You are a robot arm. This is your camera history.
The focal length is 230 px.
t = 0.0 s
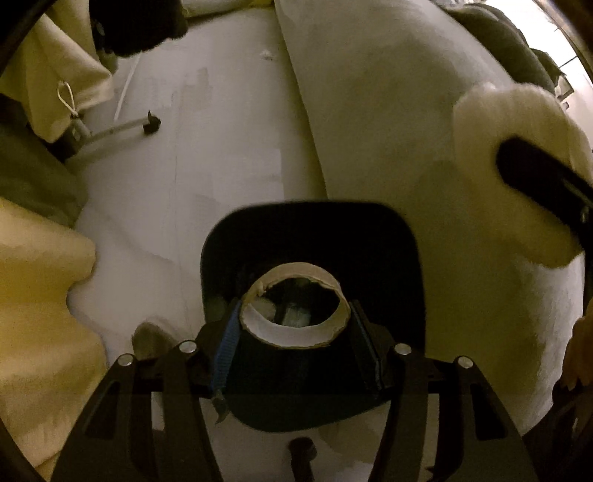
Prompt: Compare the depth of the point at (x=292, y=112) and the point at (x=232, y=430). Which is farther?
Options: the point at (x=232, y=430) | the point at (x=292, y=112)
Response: the point at (x=292, y=112)

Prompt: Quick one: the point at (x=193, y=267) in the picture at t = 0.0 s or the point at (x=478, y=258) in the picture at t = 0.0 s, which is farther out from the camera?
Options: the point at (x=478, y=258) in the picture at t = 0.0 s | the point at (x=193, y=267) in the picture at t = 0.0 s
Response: the point at (x=193, y=267) in the picture at t = 0.0 s

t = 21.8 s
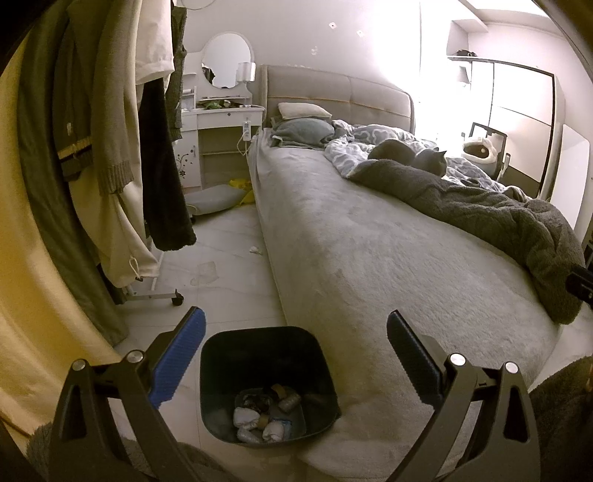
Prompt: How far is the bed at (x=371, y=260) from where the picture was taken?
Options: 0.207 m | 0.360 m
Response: 0.360 m

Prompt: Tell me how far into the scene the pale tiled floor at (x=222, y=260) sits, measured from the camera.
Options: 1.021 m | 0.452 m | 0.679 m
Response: 1.021 m

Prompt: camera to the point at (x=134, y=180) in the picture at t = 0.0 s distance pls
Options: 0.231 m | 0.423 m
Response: 0.423 m

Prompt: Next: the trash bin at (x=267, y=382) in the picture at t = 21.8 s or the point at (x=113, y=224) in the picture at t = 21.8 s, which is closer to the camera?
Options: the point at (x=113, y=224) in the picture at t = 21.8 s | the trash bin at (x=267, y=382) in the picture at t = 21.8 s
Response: the point at (x=113, y=224) in the picture at t = 21.8 s

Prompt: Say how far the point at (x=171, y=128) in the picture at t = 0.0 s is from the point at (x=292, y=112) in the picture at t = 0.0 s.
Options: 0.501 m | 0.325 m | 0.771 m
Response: 0.325 m

